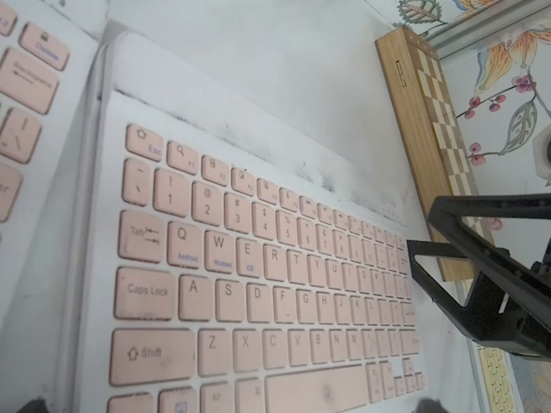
What's the z-distance of the spot at 258,282 from the camera? approximately 15.5 centimeters
How far does the spot at 284,333 lie from the point of view of this shot? approximately 15.9 centimeters
What depth would a depth sensor at the camera report for the spot at 191,160? approximately 14.0 centimeters
What's the depth to the spot at 204,185? approximately 14.2 centimeters
